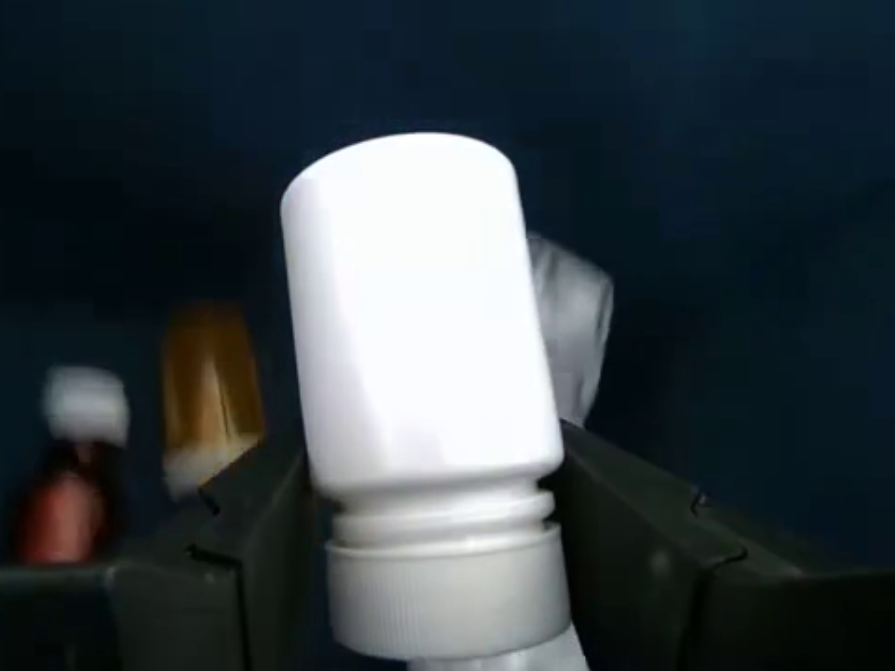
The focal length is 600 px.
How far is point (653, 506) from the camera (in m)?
0.070
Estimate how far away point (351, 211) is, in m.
0.089
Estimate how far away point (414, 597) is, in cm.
7.8
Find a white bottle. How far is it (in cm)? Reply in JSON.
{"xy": [426, 388], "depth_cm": 8.2}
